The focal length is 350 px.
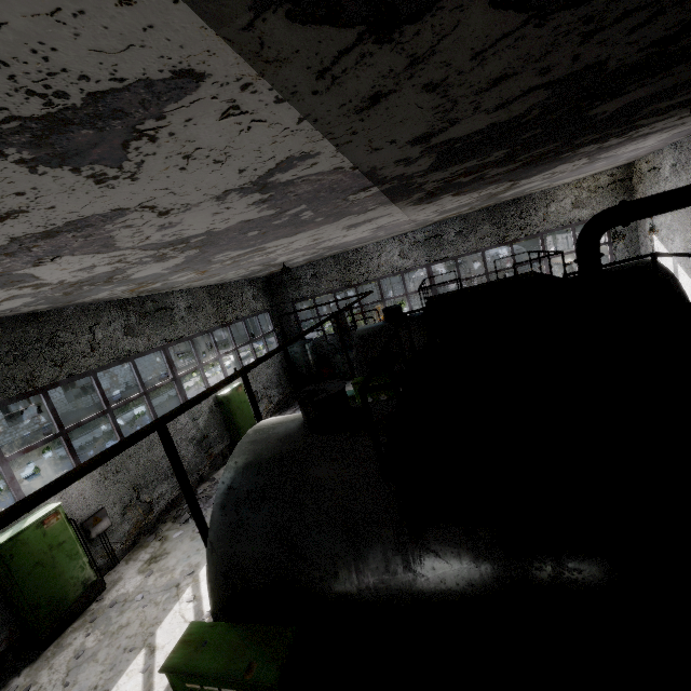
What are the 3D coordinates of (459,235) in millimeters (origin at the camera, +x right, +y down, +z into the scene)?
(5641, -5427, 17109)

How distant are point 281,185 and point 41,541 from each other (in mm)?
9105

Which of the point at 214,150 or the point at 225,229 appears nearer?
the point at 214,150

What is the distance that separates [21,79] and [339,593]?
178 inches

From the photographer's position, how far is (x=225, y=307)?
629 inches

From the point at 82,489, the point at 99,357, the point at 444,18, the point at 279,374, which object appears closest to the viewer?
the point at 444,18

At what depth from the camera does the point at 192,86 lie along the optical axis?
2.01m

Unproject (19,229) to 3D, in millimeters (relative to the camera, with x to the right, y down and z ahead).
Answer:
(-3141, -1120, 3334)

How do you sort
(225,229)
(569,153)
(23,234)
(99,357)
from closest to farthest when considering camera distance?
(23,234) < (225,229) < (569,153) < (99,357)

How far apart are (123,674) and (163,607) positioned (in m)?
1.26

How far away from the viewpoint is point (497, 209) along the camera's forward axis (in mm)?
16391

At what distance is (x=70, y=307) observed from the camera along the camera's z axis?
31.3 feet

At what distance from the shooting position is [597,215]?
32.3 ft

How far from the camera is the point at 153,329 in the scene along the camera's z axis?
39.3 feet

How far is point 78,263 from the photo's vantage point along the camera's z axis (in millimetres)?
5238

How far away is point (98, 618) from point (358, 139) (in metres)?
10.7

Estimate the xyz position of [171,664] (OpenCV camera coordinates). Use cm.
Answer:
(-173, 316, 342)

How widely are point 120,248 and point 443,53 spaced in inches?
190

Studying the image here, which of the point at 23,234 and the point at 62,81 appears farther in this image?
the point at 23,234

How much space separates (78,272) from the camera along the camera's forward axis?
5797 millimetres

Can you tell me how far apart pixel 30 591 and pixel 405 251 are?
1759 centimetres

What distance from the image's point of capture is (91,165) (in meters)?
2.55

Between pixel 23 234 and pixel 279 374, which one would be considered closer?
pixel 23 234
